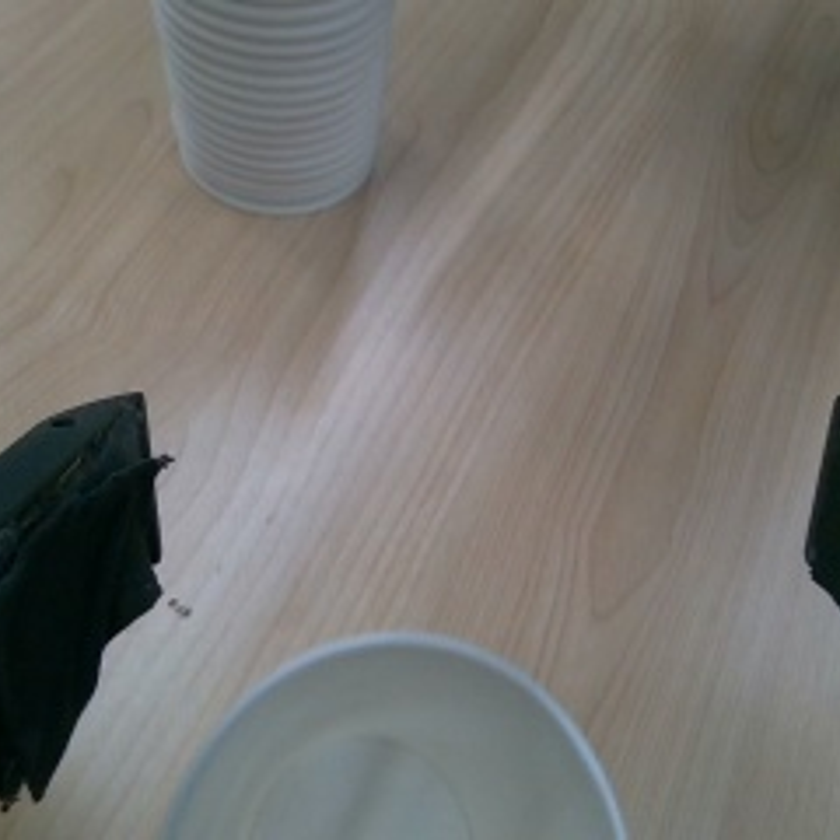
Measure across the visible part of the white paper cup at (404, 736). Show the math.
Actual size ~ 9.3 cm
Endpoints: (215, 736), (582, 736)
Apparent size = 582 - 215 = 367 px
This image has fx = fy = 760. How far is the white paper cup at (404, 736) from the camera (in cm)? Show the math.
Distance = focal length * actual size / apparent size = 760 * 9.3 / 367 = 19.3 cm
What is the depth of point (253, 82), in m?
0.219
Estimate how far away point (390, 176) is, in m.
0.280
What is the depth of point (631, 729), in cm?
20.1
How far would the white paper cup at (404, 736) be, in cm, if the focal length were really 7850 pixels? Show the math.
Distance = focal length * actual size / apparent size = 7850 * 9.3 / 367 = 198.9 cm
